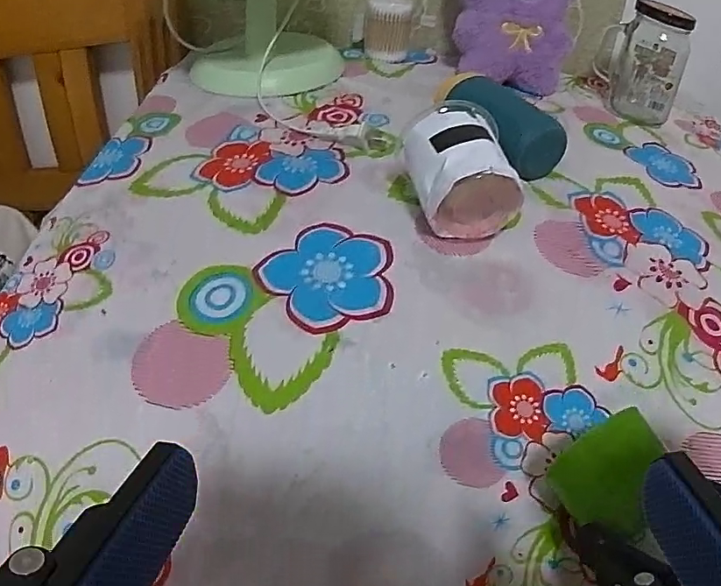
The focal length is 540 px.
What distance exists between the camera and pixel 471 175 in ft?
1.02

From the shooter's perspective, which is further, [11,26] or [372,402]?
[11,26]

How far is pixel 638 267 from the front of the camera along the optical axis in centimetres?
34.7

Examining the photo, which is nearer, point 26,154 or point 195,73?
point 195,73

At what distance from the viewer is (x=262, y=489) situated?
226 millimetres

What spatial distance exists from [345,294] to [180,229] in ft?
0.43

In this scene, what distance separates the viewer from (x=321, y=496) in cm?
22.6

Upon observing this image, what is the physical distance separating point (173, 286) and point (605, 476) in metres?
0.26

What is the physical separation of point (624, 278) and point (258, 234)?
25.3 cm

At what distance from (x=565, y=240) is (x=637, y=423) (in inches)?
7.67

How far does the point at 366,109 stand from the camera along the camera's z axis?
504 mm

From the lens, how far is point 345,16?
61.8 cm

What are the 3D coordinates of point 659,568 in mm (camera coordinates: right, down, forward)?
(98, 94, 144)

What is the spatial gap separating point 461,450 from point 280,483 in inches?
3.37

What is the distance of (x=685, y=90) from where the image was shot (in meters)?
0.65

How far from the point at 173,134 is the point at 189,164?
6.1 centimetres

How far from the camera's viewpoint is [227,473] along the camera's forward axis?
0.23 meters

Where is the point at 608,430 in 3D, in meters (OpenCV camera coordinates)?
(0.099, 0.056, 0.196)

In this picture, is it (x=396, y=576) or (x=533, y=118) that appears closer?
(x=396, y=576)

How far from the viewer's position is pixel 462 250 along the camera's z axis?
350 millimetres

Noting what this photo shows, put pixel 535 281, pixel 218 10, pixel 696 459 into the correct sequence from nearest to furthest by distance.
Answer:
1. pixel 696 459
2. pixel 535 281
3. pixel 218 10

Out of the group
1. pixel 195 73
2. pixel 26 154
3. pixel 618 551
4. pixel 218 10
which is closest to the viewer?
pixel 618 551

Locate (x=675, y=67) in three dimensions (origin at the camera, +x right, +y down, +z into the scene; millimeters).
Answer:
(345, -255, 489)
